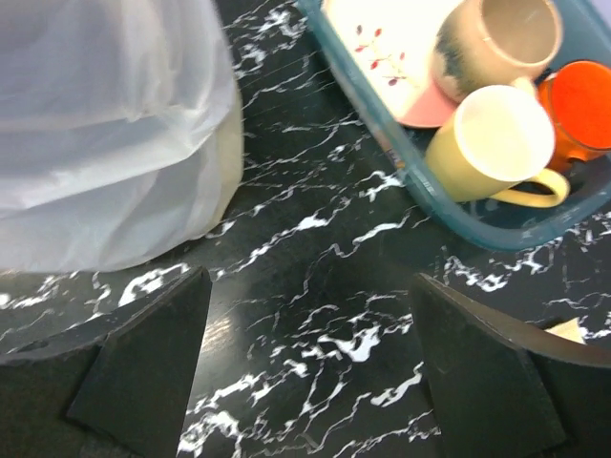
L/R of the plate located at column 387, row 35 w.r.t. gripper = Right.
distance from camera to the plate = 39.8 cm.
